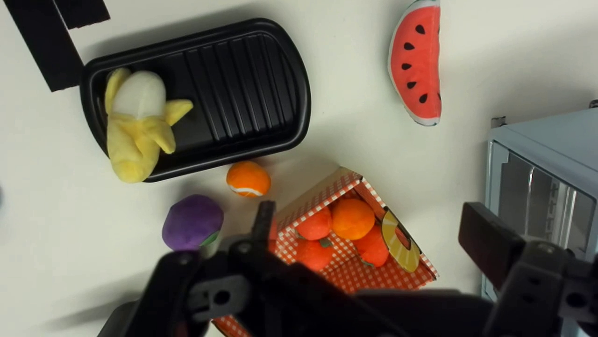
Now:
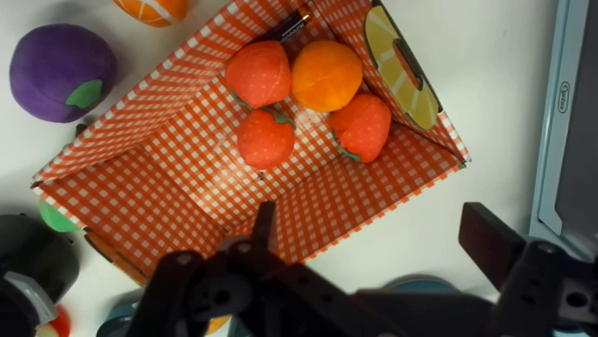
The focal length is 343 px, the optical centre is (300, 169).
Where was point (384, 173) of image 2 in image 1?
[389, 277]
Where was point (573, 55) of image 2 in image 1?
[495, 210]
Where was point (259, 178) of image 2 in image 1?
hidden
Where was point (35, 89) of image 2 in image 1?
[184, 241]
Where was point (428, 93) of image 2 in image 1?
[414, 249]
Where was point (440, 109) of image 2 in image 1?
[421, 253]
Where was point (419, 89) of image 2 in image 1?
[409, 249]
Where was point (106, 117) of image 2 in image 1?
hidden
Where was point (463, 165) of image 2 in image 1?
[435, 279]
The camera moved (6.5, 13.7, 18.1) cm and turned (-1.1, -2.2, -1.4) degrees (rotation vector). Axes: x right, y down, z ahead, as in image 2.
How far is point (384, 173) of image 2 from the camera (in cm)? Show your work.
Match in image 1: (389, 277)
Lens distortion: small
Without the rotation = (389, 277) rotated by (1.1, 2.2, 1.4) degrees = (400, 273)
Parallax in y = 273 - 173 = 100 px
Pixels from centre = 273 - 169 = 104 px
Depth = (focal length * move down - pixels from centre * move ahead) / parallax = (343 * 13.7 - 104 * 18.1) / 100 = (4699.1 - 1882.4) / 100 = 2816.7 / 100 = 28.2 cm
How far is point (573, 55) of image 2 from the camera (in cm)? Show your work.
Match in image 1: (495, 210)
Lens distortion: small
Without the rotation = (495, 210) rotated by (1.1, 2.2, 1.4) degrees = (511, 209)
Parallax in y = 209 - 55 = 154 px
Pixels from centre = 209 - 169 = 40 px
Depth = (focal length * move down - pixels from centre * move ahead) / parallax = (343 * 13.7 - 40 * 18.1) / 154 = (4699.1 - 724) / 154 = 3975.1 / 154 = 25.8 cm
